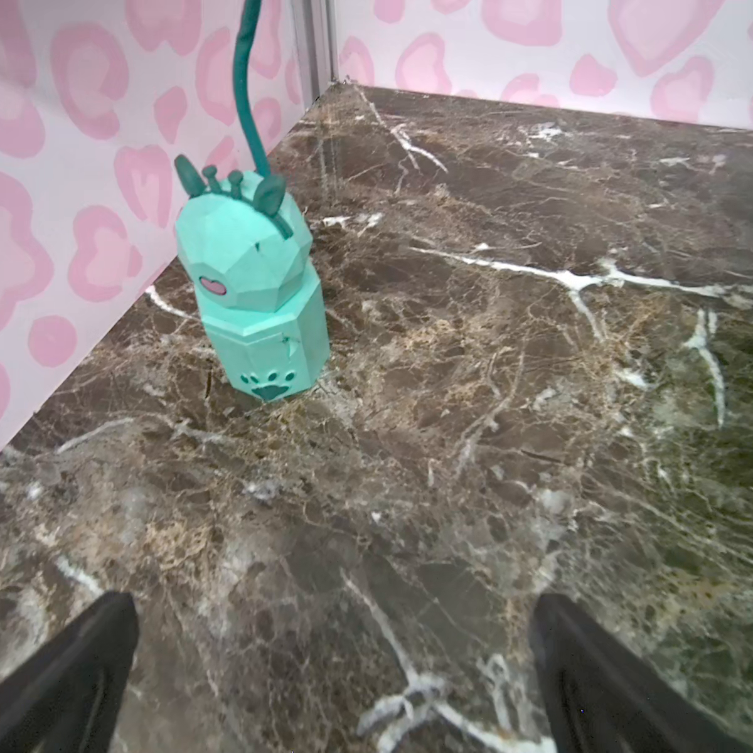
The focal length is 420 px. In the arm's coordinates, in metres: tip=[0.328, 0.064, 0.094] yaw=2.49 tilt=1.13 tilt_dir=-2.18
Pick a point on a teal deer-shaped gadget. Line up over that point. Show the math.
Teal deer-shaped gadget: pixel (242, 228)
Spot straight below the gripper: (354, 658)
Gap right in the image: about -0.035 m
Gap up in the image: about 0.125 m
Image right, in the arm's axes = (cos(yaw), sin(yaw)) = (cos(2.49), sin(2.49)) = (-0.795, 0.606)
Image up, in the arm's axes = (-sin(yaw), cos(yaw)) = (-0.606, -0.795)
Move = gap right * image right + gap up * image up = -0.035 * (-0.795, 0.606) + 0.125 * (-0.606, -0.795) = (-0.048, -0.121) m
New position = tip + move = (0.328, 0.064) + (-0.048, -0.121) = (0.280, -0.057) m
Length of the move = sqrt((-0.048)^2 + (-0.121)^2) = 0.130 m
Already lined up (within 0.02 m)? 0.130 >= 0.02, so no
